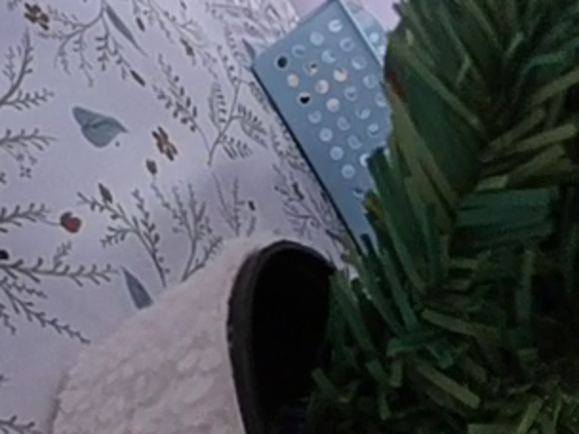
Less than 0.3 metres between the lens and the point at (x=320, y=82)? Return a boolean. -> False
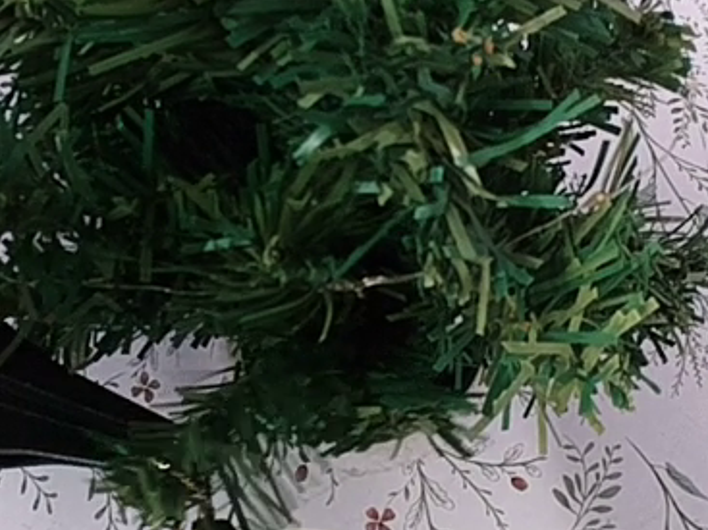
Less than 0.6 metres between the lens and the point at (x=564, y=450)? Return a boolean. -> True
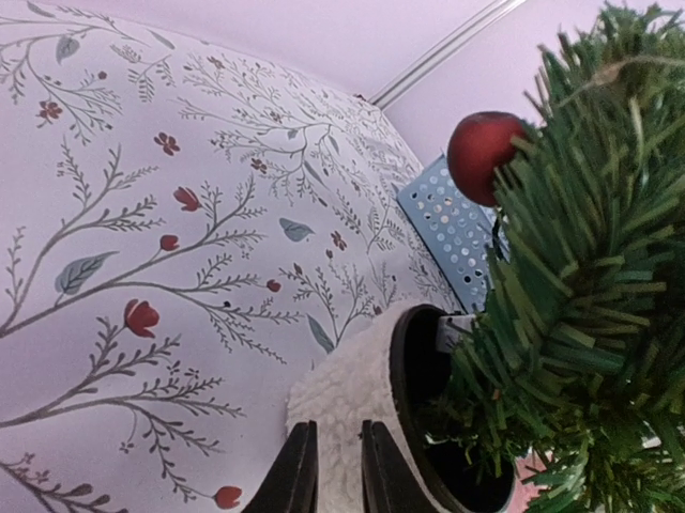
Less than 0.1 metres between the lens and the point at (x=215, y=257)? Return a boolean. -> False
